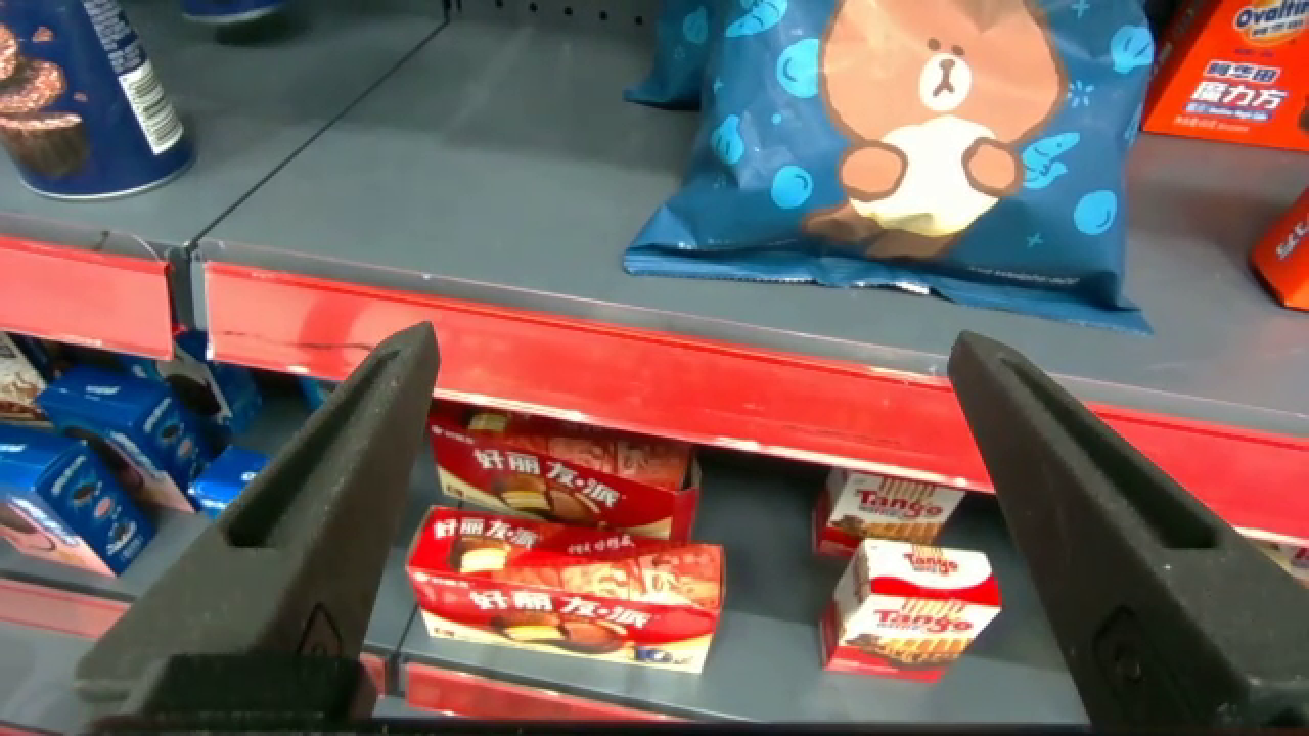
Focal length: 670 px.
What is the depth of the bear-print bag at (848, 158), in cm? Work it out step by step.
Physical size: about 16.6 cm
Edge pixels: (694, 155), (1124, 165)
Size in the image = sqrt((1124 - 694)^2 + (165 - 155)^2) = 430 px
Depth = focal length * physical size / size in the image = 670 * 16.6 / 430 = 25.9 cm
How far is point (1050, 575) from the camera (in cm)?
9.1
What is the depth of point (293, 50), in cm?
42.2
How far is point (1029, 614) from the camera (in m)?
0.628
